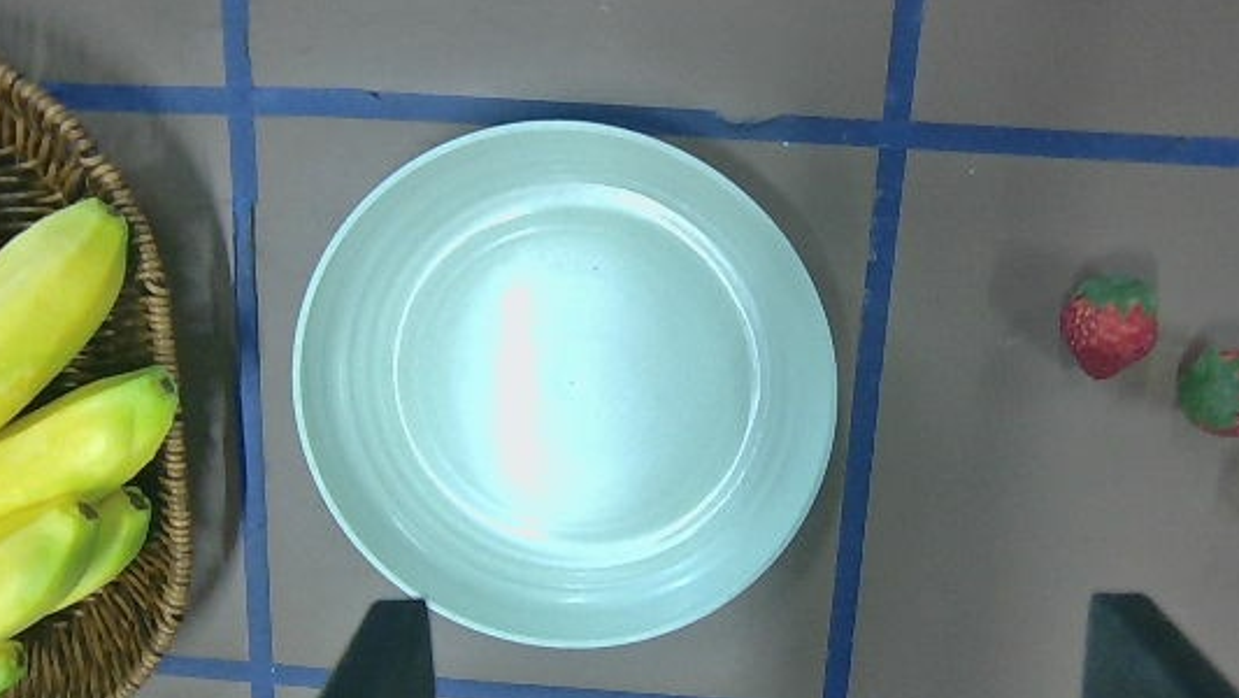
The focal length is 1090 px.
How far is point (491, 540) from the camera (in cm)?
42.3
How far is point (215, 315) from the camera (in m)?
0.419
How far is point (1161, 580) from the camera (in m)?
0.426
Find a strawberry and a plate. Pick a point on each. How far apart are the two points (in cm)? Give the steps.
Strawberry: at (1107, 322), depth ≈ 37.4 cm
Plate: at (563, 361), depth ≈ 40.9 cm
Gap across the image ≈ 19.1 cm
Depth gap = 40.9 - 37.4 = 3.5 cm
Straight-line distance = √(gap across the image² + depth gap²) = √(19.1² + 3.5²) = 19.4 cm
